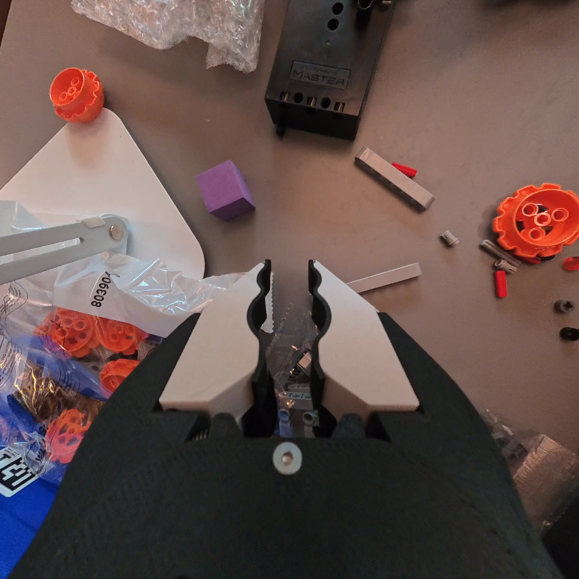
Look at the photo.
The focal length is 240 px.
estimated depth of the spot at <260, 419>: 15.9 cm.
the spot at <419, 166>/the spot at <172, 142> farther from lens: The spot at <172, 142>.
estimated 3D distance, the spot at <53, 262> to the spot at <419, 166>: 21.7 cm.
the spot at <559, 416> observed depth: 14.6 cm.
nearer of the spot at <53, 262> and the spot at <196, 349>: The spot at <196, 349>.
